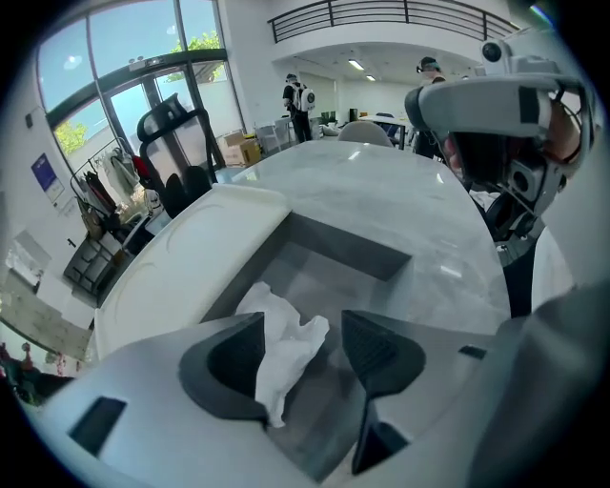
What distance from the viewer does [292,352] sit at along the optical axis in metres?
0.10

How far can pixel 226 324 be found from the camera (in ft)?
0.20

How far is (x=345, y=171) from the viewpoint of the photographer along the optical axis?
34.9 cm

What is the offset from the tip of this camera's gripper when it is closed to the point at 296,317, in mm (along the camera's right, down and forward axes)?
(-16, 18, 19)

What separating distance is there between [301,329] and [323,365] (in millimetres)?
39

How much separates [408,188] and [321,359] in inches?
14.18

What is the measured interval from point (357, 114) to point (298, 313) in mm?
7081

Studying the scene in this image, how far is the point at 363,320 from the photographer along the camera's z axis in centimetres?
6.7

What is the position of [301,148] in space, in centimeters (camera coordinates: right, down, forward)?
(-1.4, -39.7, 53.8)

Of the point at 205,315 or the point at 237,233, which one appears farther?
the point at 237,233

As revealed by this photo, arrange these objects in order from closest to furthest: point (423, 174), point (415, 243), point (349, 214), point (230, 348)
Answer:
point (230, 348)
point (415, 243)
point (349, 214)
point (423, 174)

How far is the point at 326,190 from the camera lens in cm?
29.6

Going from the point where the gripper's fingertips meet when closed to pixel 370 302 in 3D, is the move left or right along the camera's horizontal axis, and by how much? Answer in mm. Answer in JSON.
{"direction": "right", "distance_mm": 60}

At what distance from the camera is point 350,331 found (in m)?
0.08

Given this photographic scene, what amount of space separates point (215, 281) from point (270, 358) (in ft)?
0.26

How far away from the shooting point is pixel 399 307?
0.319ft

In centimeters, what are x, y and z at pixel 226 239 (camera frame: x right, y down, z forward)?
(-7.4, -0.3, 12.6)

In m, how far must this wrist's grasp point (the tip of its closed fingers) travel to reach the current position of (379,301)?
0.07

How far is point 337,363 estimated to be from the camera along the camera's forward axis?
0.10m

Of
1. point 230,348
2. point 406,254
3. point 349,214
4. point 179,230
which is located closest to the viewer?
point 230,348

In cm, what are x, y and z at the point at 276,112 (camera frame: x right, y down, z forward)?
(-74.5, -345.8, 301.7)

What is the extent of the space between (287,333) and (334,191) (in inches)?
10.55

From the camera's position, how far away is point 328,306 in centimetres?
14.1

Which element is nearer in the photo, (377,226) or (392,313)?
(392,313)

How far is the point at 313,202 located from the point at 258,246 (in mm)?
179

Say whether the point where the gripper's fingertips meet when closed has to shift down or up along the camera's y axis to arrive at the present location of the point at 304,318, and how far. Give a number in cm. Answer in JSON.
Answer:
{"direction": "down", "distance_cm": 2.3}

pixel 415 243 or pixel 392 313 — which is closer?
pixel 392 313
